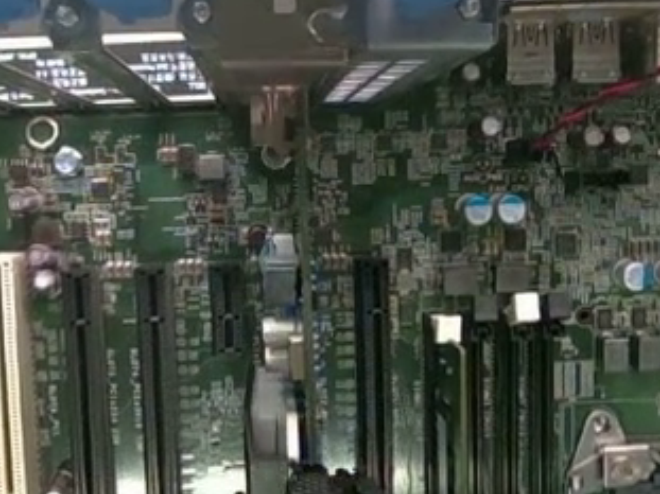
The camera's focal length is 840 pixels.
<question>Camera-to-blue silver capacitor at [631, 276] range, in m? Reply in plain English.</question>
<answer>Maybe 0.237m.</answer>
